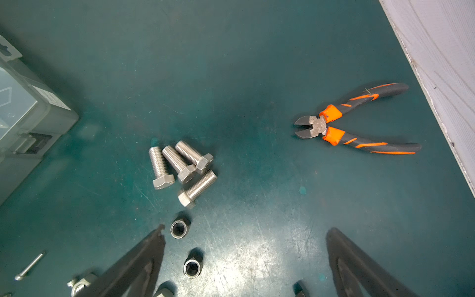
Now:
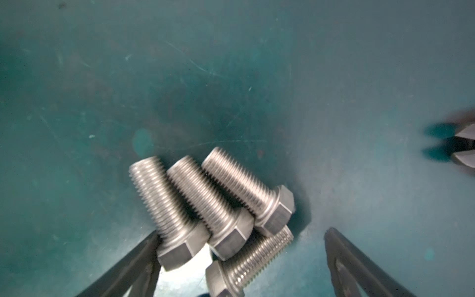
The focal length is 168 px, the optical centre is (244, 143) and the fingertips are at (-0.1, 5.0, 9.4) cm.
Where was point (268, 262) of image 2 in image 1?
[206, 188]
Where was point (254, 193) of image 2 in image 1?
[194, 155]
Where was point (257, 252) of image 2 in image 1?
[199, 183]
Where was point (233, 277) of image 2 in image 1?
[189, 193]
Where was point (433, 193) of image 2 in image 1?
[294, 154]
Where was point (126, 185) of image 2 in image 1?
[147, 160]
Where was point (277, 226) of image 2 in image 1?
[201, 166]
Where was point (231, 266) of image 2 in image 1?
[188, 190]
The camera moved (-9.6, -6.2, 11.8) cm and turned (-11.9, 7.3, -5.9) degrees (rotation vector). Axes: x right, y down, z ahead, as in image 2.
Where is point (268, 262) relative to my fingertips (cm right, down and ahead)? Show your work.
Match in image 1: (206, 188)
Lens distortion: small
With the camera's turn undone = (206, 188) rotated by (11.9, -7.3, 5.9) degrees = (182, 148)
Parallax in y = 148 - 262 = -114 px
Pixels from centre = 148 - 143 = 5 px
Depth = (focal length * move down - pixels from centre * move ahead) / parallax = (168 * (-6.2) - 5 * 11.8) / (-114) = (-1041.6 - 59) / (-114) = -1100.6 / (-114) = 9.7 cm
Right of the camera ≈ 1.3 cm
Down from the camera ≈ 6.4 cm
Offset = (right, down, depth) - fingertips = (1.3, 6.4, 9.7) - (-0.1, 5.0, 9.4) = (1.4, 1.4, 0.3) cm
Between the fingers? maybe
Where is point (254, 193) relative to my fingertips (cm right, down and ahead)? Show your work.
Match in image 1: (194, 155)
Lens distortion: small
With the camera's turn undone = (194, 155) rotated by (11.9, -7.3, 5.9) degrees = (170, 113)
Parallax in x = 170 - 254 = -84 px
Pixels from centre = 170 - 244 = -74 px
Depth = (focal length * move right - pixels from centre * move ahead) / parallax = (168 * (-9.6) - (-74) * 11.8) / (-84) = (-1612.8 - (-873.2)) / (-84) = -739.6 / (-84) = 8.8 cm
Right of the camera ≈ 0.5 cm
Down from the camera ≈ 2.4 cm
Offset = (right, down, depth) - fingertips = (0.5, 2.4, 8.8) - (-0.1, 5.0, 9.4) = (0.6, -2.6, -0.6) cm
Between the fingers? no
